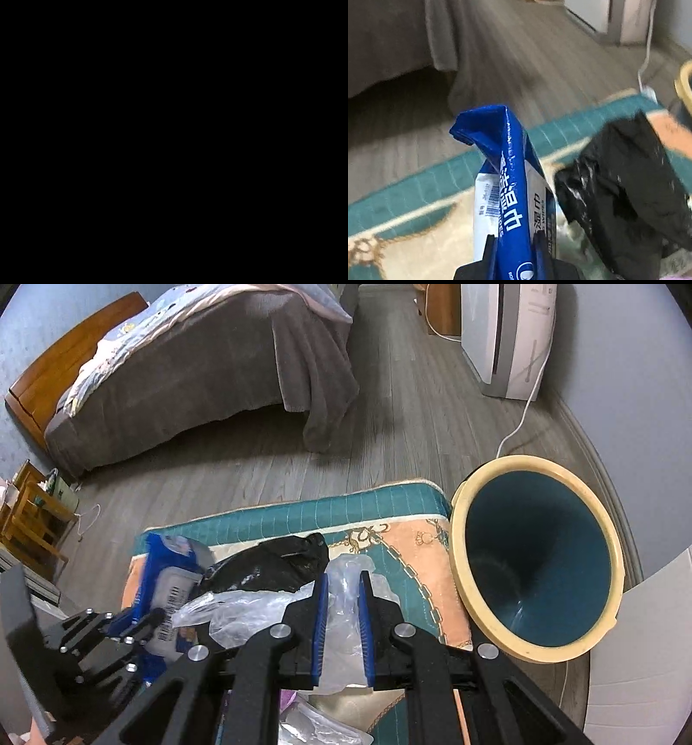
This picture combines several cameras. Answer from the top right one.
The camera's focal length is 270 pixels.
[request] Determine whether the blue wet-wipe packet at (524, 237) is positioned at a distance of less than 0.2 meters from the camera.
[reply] Yep
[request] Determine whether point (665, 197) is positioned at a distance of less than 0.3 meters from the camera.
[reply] Yep
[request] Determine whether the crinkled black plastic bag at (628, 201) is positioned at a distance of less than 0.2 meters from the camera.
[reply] Yep
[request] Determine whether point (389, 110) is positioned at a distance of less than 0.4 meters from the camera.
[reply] Nope
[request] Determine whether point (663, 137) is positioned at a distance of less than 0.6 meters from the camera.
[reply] Yep
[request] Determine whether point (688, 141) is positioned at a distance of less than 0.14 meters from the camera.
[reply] Nope
